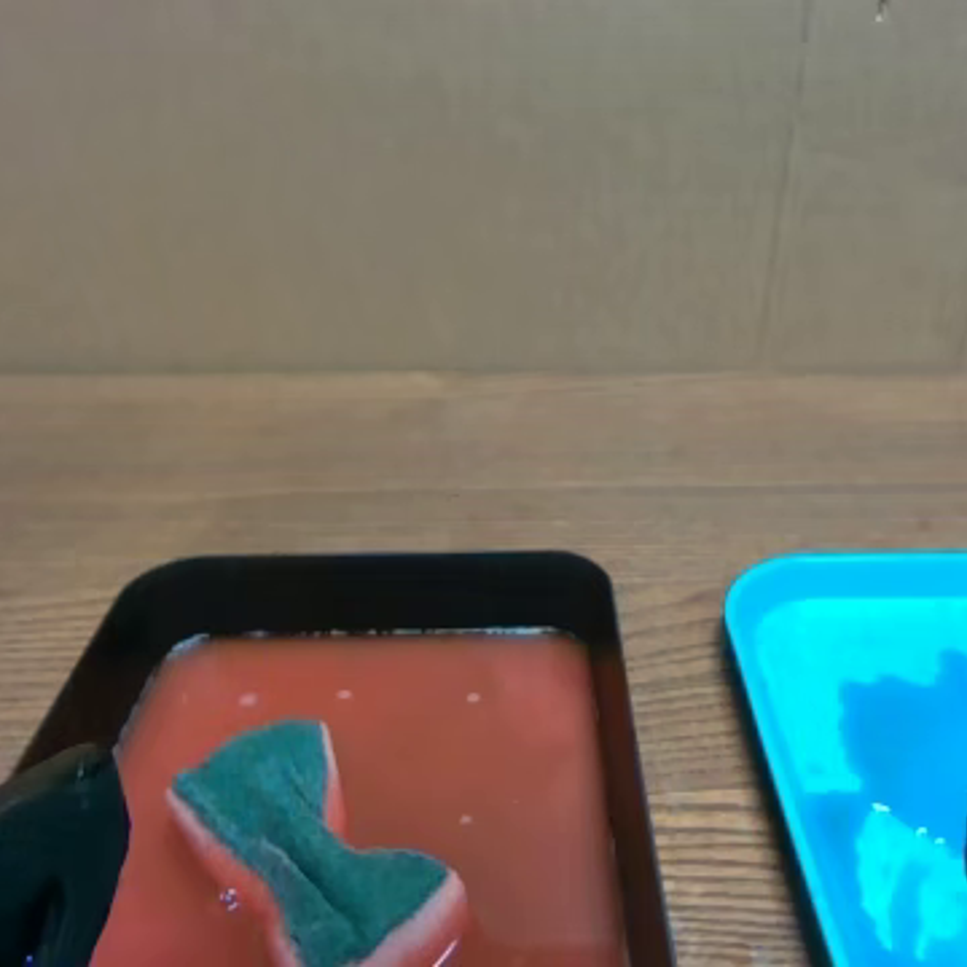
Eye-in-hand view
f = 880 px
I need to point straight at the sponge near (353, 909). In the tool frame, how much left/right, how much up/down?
Move the gripper 5.1 centimeters to the left and 12.7 centimeters down.
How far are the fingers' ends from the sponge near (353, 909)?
Around 16.0 centimeters, I'd say.
